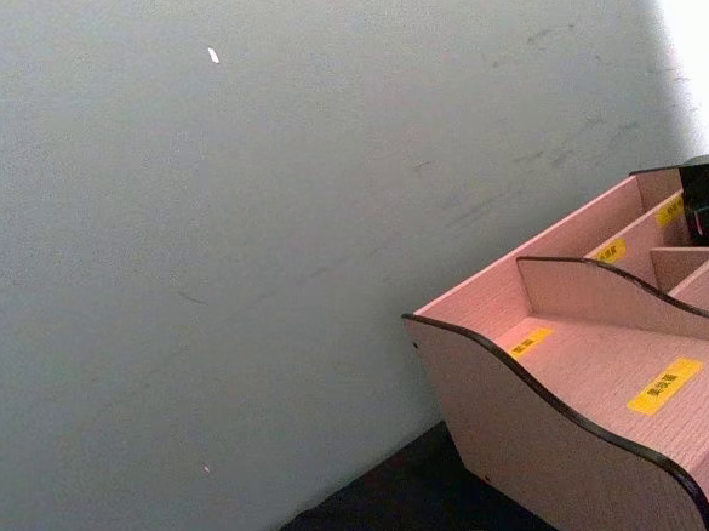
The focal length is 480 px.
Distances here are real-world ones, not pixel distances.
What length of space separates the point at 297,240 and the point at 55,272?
0.562ft

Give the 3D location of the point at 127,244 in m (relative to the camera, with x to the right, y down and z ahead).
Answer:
(-0.162, -0.015, 0.345)

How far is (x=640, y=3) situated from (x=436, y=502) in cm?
47.6

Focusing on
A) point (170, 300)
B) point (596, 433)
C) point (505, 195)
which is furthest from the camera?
point (505, 195)

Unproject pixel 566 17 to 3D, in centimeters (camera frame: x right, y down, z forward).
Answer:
(18.4, -21.5, 40.3)

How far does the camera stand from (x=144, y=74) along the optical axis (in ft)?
1.06

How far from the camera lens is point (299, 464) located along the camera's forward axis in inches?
17.01

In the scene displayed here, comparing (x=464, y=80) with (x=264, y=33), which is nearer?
(x=264, y=33)

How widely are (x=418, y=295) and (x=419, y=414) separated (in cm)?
12.1

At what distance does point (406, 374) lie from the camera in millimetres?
443

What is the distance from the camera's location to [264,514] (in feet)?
1.42

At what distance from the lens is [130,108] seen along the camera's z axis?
32.4 centimetres

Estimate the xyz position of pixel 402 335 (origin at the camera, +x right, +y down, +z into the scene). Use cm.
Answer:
(4.4, 6.3, 43.0)

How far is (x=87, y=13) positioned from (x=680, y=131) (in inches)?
20.83

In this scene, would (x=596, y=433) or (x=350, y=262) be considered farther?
(x=350, y=262)

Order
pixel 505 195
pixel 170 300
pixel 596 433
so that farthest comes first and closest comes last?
1. pixel 505 195
2. pixel 170 300
3. pixel 596 433

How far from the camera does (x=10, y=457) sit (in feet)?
1.17

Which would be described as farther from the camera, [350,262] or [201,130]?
[350,262]

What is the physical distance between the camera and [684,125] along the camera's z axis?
18.52 inches

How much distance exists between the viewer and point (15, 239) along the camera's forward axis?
1.060 ft

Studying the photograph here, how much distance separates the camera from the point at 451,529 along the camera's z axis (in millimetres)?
370

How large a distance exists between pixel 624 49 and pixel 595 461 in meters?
0.37

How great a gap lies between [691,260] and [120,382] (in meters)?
0.44
